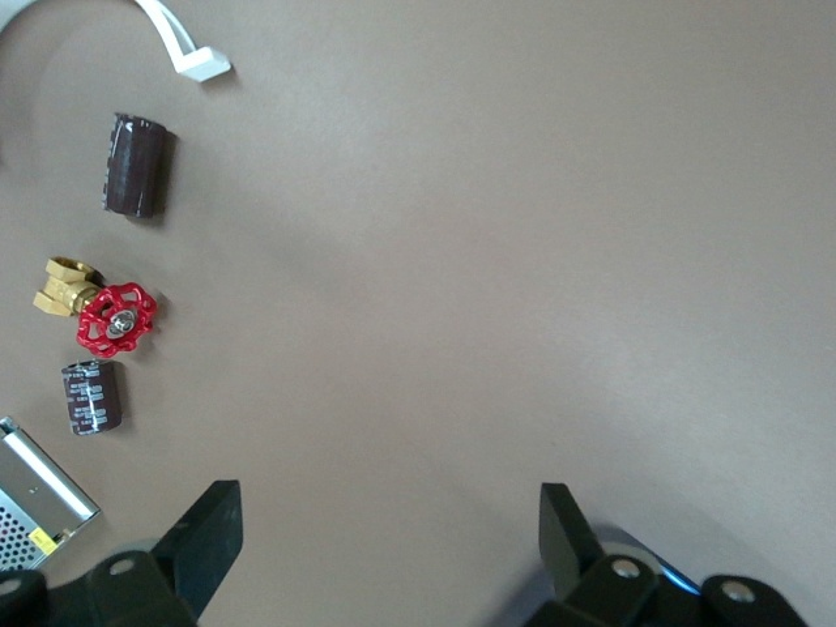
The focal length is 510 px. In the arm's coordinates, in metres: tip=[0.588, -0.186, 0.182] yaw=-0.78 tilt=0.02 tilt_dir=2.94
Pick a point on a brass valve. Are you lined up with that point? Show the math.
Brass valve: pixel (71, 290)
Spot straight below the gripper: (413, 380)
Error right in the image ≈ -0.220 m
Error up in the image ≈ 0.069 m
Image right, in the arm's axes = (cos(yaw), sin(yaw)) = (cos(-0.78), sin(-0.78)) = (0.711, -0.703)
Image up, in the arm's axes = (-sin(yaw), cos(yaw)) = (0.703, 0.711)
Move = error right × image right + error up × image up = -0.220 × (0.711, -0.703) + 0.069 × (0.703, 0.711) = (-0.108, 0.204) m
New position = tip + move = (0.588, -0.186) + (-0.108, 0.204) = (0.480, 0.018) m
Length of the move = √((-0.108)² + 0.204²) = 0.231 m
Lined up (within 0.02 m)? 0.231 ≥ 0.02, so no
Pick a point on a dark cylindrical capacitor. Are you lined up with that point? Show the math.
Dark cylindrical capacitor: pixel (94, 404)
Spot straight below the gripper: (413, 380)
Error right in the image ≈ -0.214 m
Error up in the image ≈ -0.007 m
Image right, in the arm's axes = (cos(yaw), sin(yaw)) = (cos(-0.78), sin(-0.78)) = (0.711, -0.703)
Image up, in the arm's axes = (-sin(yaw), cos(yaw)) = (0.703, 0.711)
Move = error right × image right + error up × image up = -0.214 × (0.711, -0.703) + (-0.007) × (0.703, 0.711) = (-0.157, 0.145) m
New position = tip + move = (0.588, -0.186) + (-0.157, 0.145) = (0.431, -0.041) m
Length of the move = √((-0.157)² + 0.145²) = 0.214 m
Lined up (within 0.02 m)? 0.214 ≥ 0.02, so no
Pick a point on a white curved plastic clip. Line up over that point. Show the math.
White curved plastic clip: pixel (199, 64)
Spot straight below the gripper: (413, 380)
Error right in the image ≈ -0.125 m
Error up in the image ≈ 0.206 m
Image right, in the arm's axes = (cos(yaw), sin(yaw)) = (cos(-0.78), sin(-0.78)) = (0.711, -0.703)
Image up, in the arm's axes = (-sin(yaw), cos(yaw)) = (0.703, 0.711)
Move = error right × image right + error up × image up = -0.125 × (0.711, -0.703) + 0.206 × (0.703, 0.711) = (0.056, 0.234) m
New position = tip + move = (0.588, -0.186) + (0.056, 0.234) = (0.644, 0.048) m
Length of the move = √(0.056² + 0.234²) = 0.241 m
Lined up before moving (within 0.02 m)? 0.241 ≥ 0.02, so no
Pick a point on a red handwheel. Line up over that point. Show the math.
Red handwheel: pixel (114, 320)
Spot straight below the gripper: (413, 380)
Error right in the image ≈ -0.184 m
Error up in the image ≈ 0.050 m
Image right, in the arm's axes = (cos(yaw), sin(yaw)) = (cos(-0.78), sin(-0.78)) = (0.711, -0.703)
Image up, in the arm's axes = (-sin(yaw), cos(yaw)) = (0.703, 0.711)
Move = error right × image right + error up × image up = -0.184 × (0.711, -0.703) + 0.050 × (0.703, 0.711) = (-0.096, 0.165) m
New position = tip + move = (0.588, -0.186) + (-0.096, 0.165) = (0.492, -0.021) m
Length of the move = √((-0.096)² + 0.165²) = 0.191 m
Lined up before moving (within 0.02 m)? 0.191 ≥ 0.02, so no
